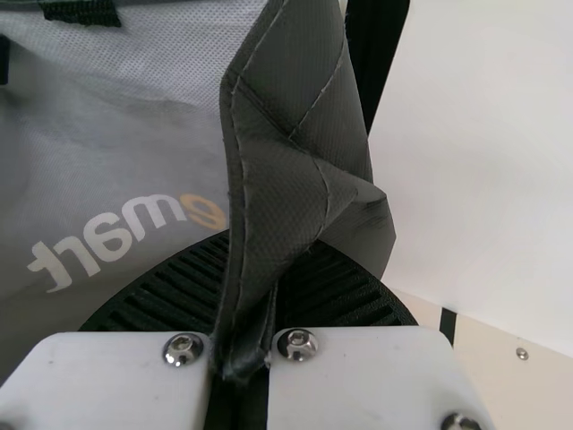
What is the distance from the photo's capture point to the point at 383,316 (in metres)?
0.080

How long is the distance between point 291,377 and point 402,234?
13.17 inches

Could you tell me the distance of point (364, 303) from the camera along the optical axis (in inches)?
3.32

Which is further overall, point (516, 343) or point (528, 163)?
point (516, 343)

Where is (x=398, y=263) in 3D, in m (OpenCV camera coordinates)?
(0.132, 0.058, 0.414)

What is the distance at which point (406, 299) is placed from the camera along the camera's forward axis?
1.463 ft

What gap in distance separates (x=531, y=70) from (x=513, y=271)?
21.6 cm

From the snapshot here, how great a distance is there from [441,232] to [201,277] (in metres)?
0.313

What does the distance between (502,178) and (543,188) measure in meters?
0.030

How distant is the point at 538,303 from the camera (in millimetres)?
371

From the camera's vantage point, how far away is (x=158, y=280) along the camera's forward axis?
0.088 m

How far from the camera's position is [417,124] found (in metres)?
0.271

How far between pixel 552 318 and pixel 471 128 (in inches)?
10.46

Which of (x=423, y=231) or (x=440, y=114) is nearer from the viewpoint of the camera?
(x=440, y=114)

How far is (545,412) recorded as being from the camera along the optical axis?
378 mm

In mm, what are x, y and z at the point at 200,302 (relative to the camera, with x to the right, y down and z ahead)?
(-20, 21, 83)

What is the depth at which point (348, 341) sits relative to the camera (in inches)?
2.71

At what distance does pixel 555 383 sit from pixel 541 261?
0.176 m

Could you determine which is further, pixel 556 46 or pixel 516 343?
pixel 516 343

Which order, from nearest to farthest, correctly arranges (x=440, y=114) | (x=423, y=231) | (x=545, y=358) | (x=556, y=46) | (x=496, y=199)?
(x=556, y=46) < (x=440, y=114) < (x=496, y=199) < (x=423, y=231) < (x=545, y=358)

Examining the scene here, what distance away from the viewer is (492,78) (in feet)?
0.740

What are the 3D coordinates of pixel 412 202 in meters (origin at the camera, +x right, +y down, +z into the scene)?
(0.119, -0.012, 0.335)

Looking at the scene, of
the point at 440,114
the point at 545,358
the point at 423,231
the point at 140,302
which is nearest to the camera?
the point at 140,302
